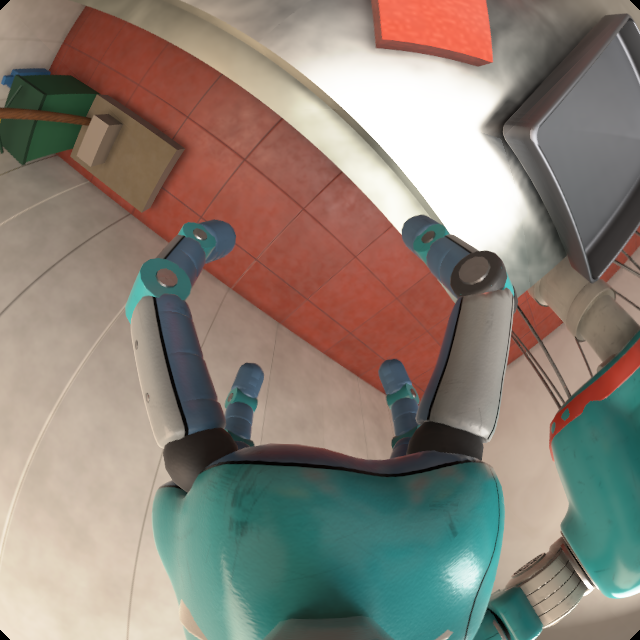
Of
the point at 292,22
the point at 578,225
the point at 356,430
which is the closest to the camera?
the point at 292,22

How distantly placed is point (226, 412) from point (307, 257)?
102.9 centimetres

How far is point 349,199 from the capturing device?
955 millimetres

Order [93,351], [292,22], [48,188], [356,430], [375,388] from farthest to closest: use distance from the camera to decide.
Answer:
[375,388] > [356,430] > [48,188] > [93,351] > [292,22]

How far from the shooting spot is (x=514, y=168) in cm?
13.8

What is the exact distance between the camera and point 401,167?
0.483 ft

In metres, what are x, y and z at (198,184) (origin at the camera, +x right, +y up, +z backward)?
(-0.478, 0.533, -0.889)

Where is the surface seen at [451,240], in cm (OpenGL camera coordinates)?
(4.0, 2.4, -7.2)

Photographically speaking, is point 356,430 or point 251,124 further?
point 356,430

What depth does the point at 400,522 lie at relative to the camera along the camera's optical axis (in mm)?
27

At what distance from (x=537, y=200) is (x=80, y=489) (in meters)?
0.861

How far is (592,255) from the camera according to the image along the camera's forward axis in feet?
0.528

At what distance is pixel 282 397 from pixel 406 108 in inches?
40.26

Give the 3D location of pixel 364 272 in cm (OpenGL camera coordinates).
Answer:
(19.5, 20.8, -115.4)

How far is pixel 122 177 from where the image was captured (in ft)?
2.455

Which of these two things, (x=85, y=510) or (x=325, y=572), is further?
(x=85, y=510)

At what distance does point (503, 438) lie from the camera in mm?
1331

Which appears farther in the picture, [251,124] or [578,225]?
[251,124]

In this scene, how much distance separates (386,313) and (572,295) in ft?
3.196

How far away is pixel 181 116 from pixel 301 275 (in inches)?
33.47

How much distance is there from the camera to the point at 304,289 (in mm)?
1205

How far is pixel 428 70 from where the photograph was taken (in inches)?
4.09

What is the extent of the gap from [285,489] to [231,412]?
0.107 metres
